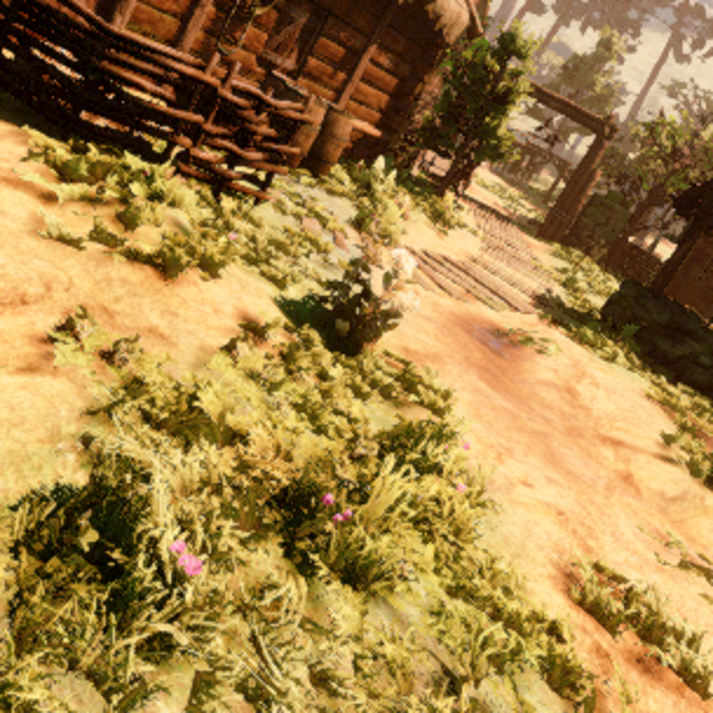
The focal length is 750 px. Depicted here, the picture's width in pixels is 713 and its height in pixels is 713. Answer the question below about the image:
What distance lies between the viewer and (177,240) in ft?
16.4

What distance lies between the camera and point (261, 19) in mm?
10428

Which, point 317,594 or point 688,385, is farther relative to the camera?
point 688,385

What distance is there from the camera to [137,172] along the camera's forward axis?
5230 mm

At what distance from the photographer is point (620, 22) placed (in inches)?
2194

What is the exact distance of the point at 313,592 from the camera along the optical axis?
2749mm

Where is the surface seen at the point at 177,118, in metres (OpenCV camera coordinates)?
(-1.43, -1.91, 5.68)

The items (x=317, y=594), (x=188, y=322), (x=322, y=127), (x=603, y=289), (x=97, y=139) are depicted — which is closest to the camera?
(x=317, y=594)

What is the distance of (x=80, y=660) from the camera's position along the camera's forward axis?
201 centimetres

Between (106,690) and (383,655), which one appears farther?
(383,655)

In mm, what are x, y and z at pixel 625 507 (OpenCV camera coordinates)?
(1882, 1008, 5615)

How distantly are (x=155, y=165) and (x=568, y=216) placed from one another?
16.1m

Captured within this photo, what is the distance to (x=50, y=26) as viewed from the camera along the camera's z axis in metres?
5.44

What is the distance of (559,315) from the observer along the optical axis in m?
11.0

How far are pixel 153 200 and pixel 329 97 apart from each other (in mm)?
8312

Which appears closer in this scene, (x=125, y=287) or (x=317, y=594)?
(x=317, y=594)

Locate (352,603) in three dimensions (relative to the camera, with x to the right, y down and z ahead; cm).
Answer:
(-2, 83, 277)

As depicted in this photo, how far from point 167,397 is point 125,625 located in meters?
1.09

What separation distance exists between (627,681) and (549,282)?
10.7 meters

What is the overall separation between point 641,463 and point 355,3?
8892mm

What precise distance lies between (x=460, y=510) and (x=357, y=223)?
632 cm

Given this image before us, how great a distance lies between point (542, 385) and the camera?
7169 mm

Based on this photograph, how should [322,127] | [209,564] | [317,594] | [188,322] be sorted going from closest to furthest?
1. [209,564]
2. [317,594]
3. [188,322]
4. [322,127]
